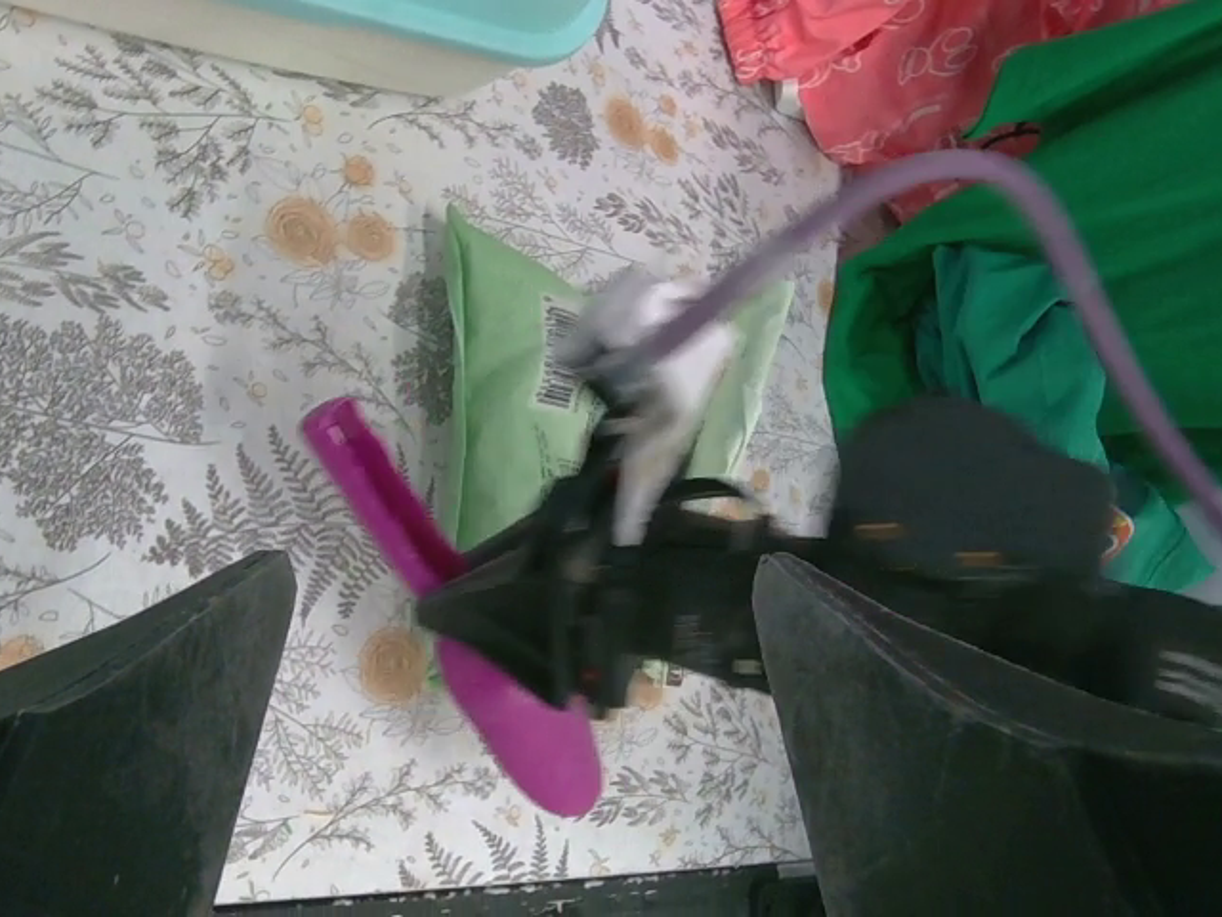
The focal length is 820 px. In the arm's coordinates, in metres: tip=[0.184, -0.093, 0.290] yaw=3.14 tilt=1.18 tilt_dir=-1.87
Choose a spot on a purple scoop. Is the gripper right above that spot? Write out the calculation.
Purple scoop: pixel (535, 734)
Where the gripper would land: (171, 614)
Gap right in the image ≈ 0.134 m
Gap up in the image ≈ -0.052 m
Image right, in the arm's axes = (cos(yaw), sin(yaw)) = (cos(3.14), sin(3.14)) = (-1.000, 0.002)
Image up, in the arm's axes = (-sin(yaw), cos(yaw)) = (-0.002, -1.000)
Move = gap right × image right + gap up × image up = 0.134 × (-1.000, 0.002) + (-0.052) × (-0.002, -1.000) = (-0.134, 0.052) m
Goal = tip + move = (0.184, -0.093) + (-0.134, 0.052) = (0.050, -0.041) m
Distance to move = √((-0.134)² + 0.052²) = 0.144 m
Lined up (within 0.02 m)? 0.144 ≥ 0.02, so no
